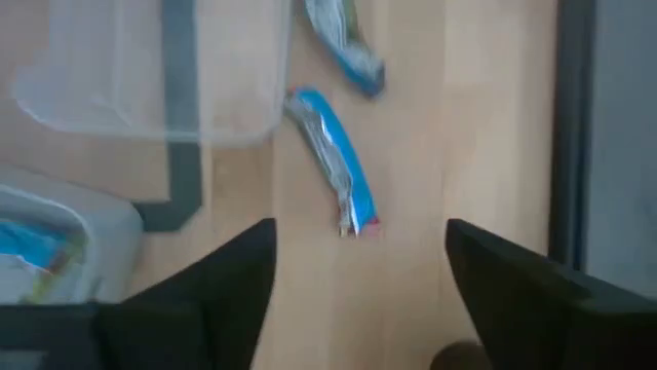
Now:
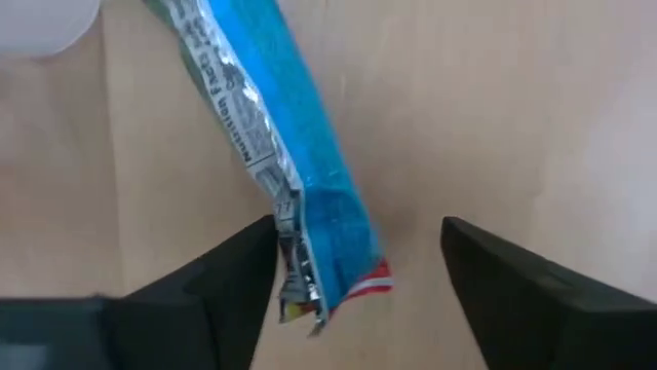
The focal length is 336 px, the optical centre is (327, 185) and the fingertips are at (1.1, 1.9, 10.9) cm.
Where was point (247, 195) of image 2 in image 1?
[324, 197]
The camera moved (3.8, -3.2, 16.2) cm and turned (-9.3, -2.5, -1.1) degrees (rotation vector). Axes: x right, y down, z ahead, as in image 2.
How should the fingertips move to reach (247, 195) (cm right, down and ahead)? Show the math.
In image 1: (324, 197)
Lens distortion: small
With the camera's turn undone = (324, 197) rotated by (9.3, 2.5, 1.1) degrees = (339, 142)
Shift in x = 339 - 247 = 92 px
Pixels from centre = 339 - 327 = 12 px
Depth = (focal length * move right - pixels from centre * move ahead) / shift = (336 * 3.8 - 12 * 16.2) / 92 = (1276.8 - 194.4) / 92 = 1082.4 / 92 = 11.8 cm
Right of the camera = (x - centre x) * depth / focal length = (247 - 327) * 11.8 / 336 = -2.8 cm
Down from the camera = (y - centre y) * depth / focal length = (195 - 185) * 11.8 / 336 = 0.4 cm
Offset = (right, down, depth) - fingertips = (-2.8, 0.4, 11.8) - (1.1, 1.9, 10.9) = (-3.9, -1.5, 0.9) cm
Between the fingers? maybe
